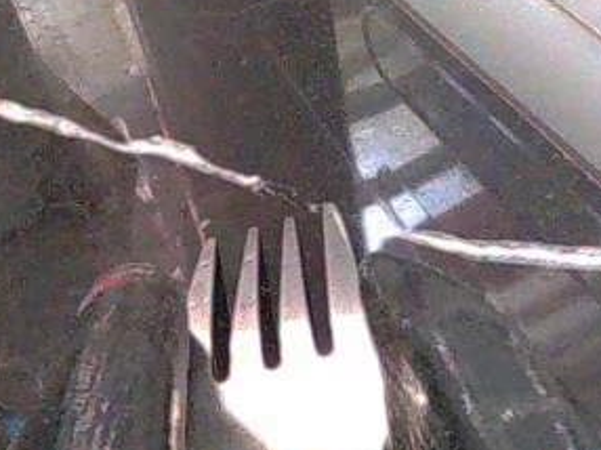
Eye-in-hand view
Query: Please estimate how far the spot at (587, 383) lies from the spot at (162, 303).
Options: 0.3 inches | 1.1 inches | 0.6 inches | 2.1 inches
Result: 2.1 inches
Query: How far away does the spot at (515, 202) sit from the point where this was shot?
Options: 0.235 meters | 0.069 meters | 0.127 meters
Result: 0.127 meters
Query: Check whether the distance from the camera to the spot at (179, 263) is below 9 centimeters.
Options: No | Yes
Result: No
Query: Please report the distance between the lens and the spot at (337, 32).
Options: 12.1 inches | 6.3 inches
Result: 6.3 inches
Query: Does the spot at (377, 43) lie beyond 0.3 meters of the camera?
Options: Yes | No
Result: No
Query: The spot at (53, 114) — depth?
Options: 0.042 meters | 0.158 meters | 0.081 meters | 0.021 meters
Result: 0.158 meters
